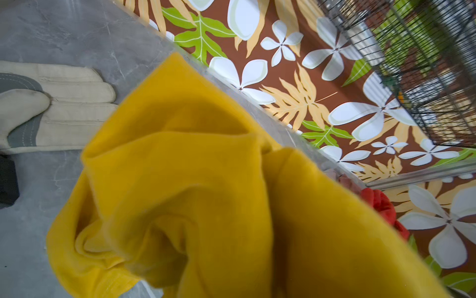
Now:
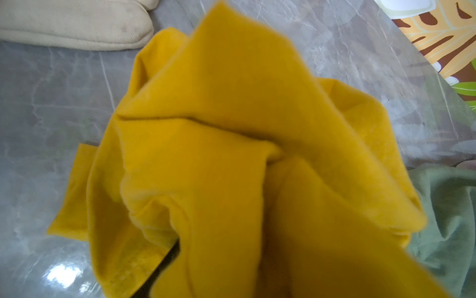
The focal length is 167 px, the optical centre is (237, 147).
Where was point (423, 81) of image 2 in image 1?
[279, 136]
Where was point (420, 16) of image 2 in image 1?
[271, 103]
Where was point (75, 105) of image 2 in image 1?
[78, 177]
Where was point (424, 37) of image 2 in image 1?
[278, 112]
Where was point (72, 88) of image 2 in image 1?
[76, 168]
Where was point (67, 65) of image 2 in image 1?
[73, 157]
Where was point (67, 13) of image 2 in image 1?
[78, 134]
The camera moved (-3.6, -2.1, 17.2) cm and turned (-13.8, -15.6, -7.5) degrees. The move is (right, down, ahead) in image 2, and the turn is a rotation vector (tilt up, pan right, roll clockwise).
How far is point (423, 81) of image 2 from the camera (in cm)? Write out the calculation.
Same point in image 1: (279, 136)
Lens distortion: small
Corrected for the turn = (279, 136) rotated by (13.8, 15.6, 7.5) degrees = (340, 100)
Shift in x = 340 - 423 = -83 px
Pixels from centre = 340 - 237 = 103 px
Depth = (focal length * move right - pixels from centre * move ahead) / shift = (167 * (-3.6) - 103 * 17.2) / (-83) = (-601.2 - 1771.6) / (-83) = -2372.8 / (-83) = 28.6 cm
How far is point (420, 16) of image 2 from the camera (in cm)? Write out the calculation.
Same point in image 1: (271, 103)
Lens distortion: small, but non-square pixels can throw off triangulation
Estimated depth: about 28.6 cm
